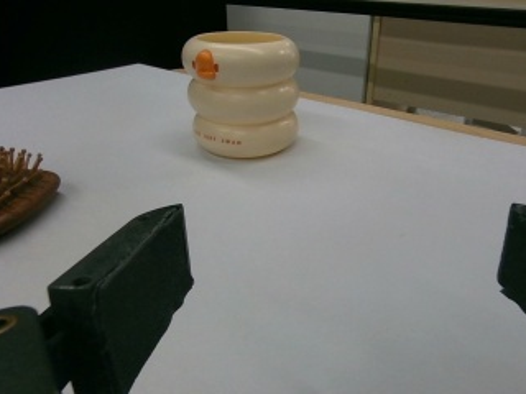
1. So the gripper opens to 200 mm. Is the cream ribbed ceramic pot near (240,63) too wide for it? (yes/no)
No
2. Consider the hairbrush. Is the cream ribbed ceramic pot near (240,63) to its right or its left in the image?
right
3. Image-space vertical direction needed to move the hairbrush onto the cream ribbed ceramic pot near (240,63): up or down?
up
